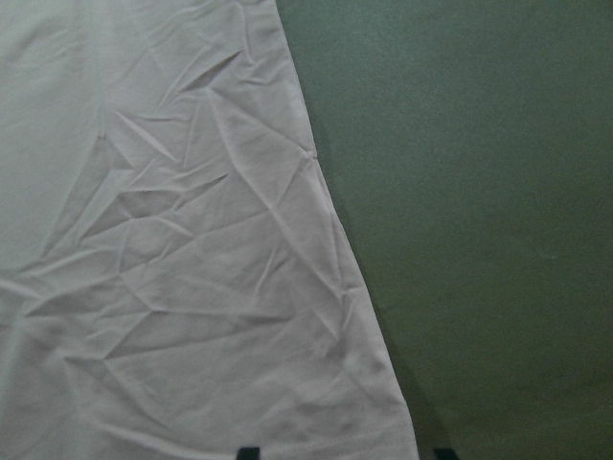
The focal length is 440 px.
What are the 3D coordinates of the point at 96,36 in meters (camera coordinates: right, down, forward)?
(-0.131, -0.119, 0.274)

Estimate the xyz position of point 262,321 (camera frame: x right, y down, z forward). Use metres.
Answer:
(-0.021, 0.043, 0.204)

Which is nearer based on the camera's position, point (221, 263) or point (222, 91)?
point (221, 263)

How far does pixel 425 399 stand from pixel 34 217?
0.22 m

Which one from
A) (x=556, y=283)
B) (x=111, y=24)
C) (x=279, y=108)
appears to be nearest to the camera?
(x=556, y=283)

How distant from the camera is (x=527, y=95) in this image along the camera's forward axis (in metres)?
0.21

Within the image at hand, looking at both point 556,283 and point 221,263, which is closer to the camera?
point 556,283

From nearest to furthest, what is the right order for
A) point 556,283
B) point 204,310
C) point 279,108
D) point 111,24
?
point 556,283, point 204,310, point 279,108, point 111,24

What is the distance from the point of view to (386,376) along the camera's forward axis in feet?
0.61

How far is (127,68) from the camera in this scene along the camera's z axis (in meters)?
0.26

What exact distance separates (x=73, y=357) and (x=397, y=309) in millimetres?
158

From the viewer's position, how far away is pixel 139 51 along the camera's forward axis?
0.27 meters

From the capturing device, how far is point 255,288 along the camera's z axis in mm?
209

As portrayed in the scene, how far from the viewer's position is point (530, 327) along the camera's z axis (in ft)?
0.60

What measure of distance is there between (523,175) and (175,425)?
192 millimetres

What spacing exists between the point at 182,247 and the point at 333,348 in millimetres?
91

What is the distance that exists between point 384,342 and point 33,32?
29.0cm

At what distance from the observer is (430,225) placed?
0.20 meters

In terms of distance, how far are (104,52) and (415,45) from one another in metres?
0.18

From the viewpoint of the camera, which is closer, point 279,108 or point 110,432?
point 110,432

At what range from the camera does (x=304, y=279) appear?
205 millimetres

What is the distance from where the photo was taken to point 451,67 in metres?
0.22

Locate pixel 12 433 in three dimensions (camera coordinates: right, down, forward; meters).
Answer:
(-0.142, 0.099, 0.211)
